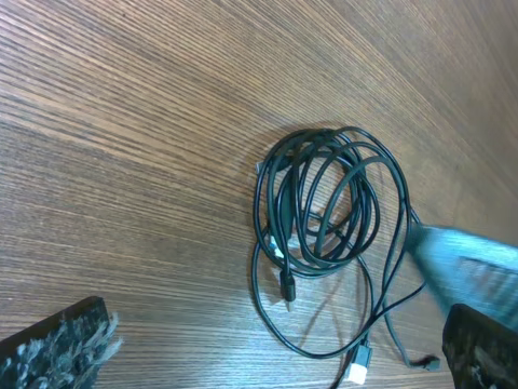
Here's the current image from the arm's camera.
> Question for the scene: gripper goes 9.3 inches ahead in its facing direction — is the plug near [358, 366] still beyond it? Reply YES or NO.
NO
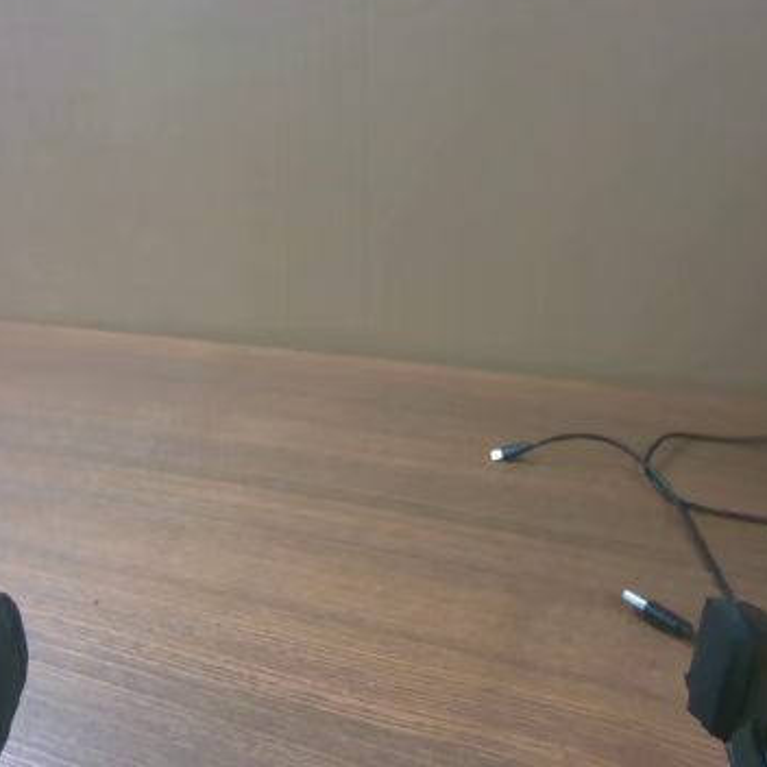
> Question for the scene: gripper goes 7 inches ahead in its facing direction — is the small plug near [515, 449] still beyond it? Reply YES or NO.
YES
